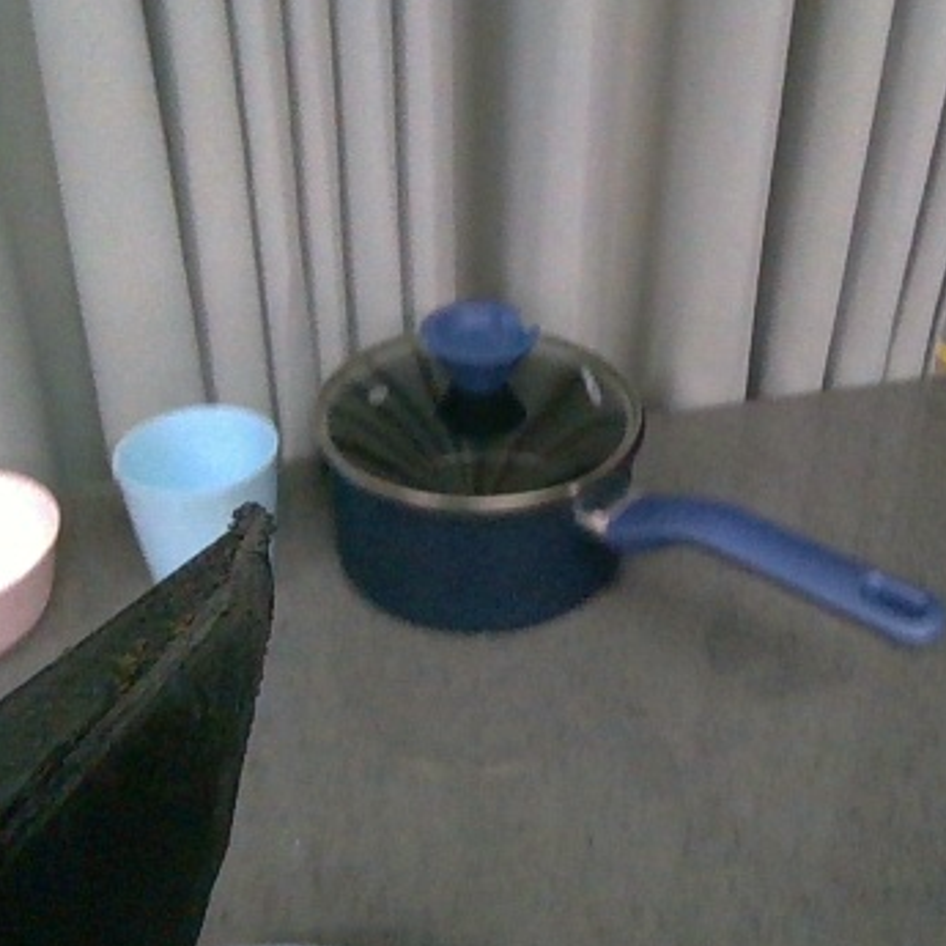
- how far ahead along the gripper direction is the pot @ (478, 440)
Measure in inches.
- Roughly 14.2 in ahead of the tips.
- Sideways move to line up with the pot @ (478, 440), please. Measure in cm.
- Roughly 8.4 cm left.
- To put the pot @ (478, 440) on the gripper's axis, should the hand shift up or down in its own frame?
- Shift down.
